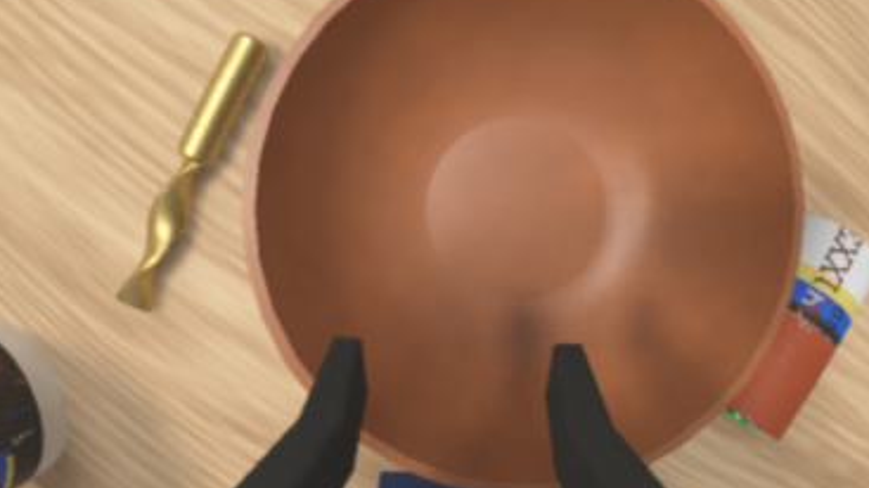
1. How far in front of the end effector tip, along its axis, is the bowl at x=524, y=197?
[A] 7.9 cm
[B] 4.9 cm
A
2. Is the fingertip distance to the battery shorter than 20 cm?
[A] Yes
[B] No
A
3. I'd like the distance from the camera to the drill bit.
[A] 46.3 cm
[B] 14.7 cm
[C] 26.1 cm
B
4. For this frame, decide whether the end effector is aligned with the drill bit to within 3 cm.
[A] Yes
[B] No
B
